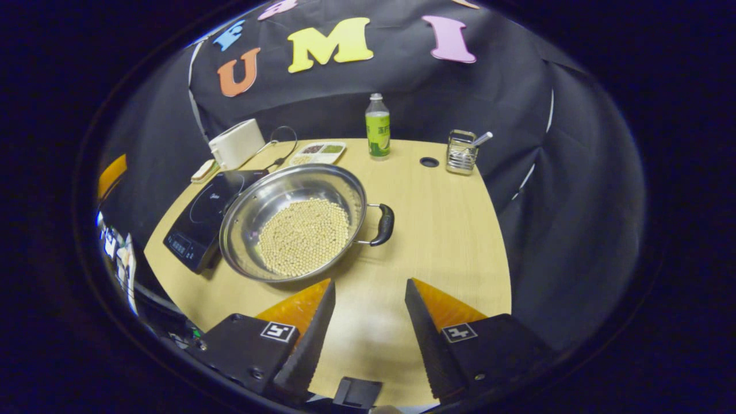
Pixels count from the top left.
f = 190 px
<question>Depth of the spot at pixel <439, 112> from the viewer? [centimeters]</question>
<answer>Approximately 58.4cm.</answer>
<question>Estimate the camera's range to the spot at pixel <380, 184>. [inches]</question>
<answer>Approximately 17.1in.</answer>
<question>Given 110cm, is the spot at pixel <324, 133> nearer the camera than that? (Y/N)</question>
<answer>Y.</answer>
